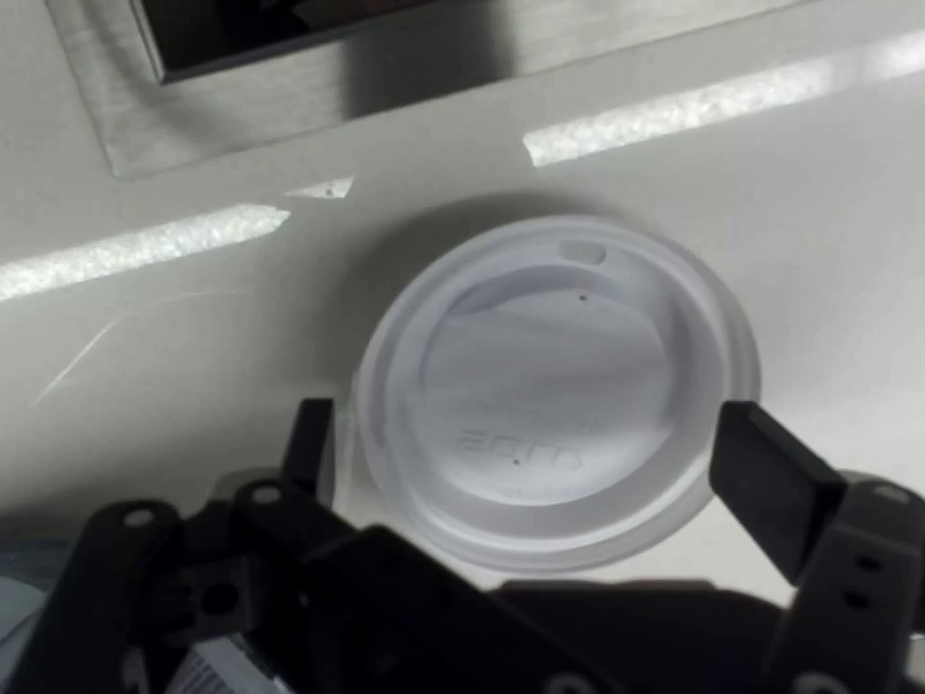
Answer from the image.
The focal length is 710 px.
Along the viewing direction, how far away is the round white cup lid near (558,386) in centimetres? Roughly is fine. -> about 16 cm
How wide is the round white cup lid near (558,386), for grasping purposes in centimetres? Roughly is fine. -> about 8 cm
